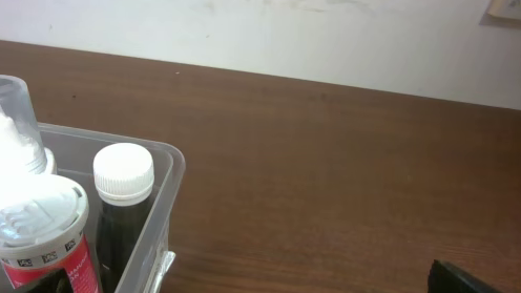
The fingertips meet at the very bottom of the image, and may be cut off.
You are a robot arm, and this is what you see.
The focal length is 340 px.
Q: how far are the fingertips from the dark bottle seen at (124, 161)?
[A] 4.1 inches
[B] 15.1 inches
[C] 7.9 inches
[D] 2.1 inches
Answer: A
